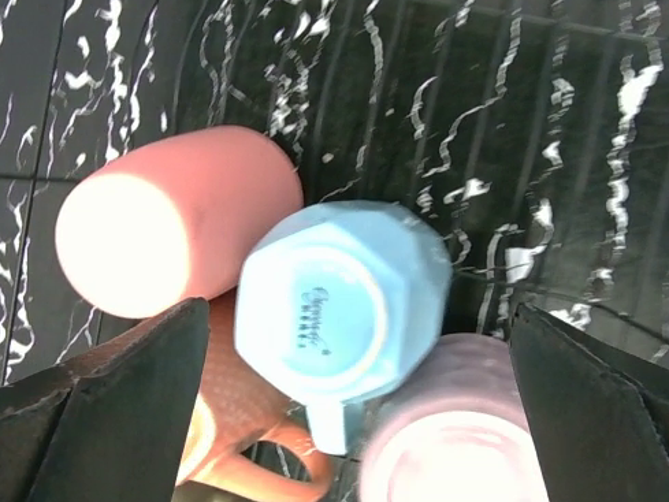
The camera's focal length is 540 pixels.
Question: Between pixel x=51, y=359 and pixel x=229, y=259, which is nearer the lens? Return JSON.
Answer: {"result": "pixel x=229, y=259"}

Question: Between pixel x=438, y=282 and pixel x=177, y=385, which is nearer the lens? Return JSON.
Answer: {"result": "pixel x=177, y=385"}

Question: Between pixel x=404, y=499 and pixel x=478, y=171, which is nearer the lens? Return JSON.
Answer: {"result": "pixel x=404, y=499"}

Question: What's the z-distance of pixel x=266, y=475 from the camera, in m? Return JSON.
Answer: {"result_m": 0.221}

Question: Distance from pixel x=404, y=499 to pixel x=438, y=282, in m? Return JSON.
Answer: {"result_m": 0.082}

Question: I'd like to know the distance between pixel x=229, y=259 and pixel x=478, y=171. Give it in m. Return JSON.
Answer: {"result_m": 0.151}

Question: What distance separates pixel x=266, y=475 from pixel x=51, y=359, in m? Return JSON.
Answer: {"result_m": 0.201}

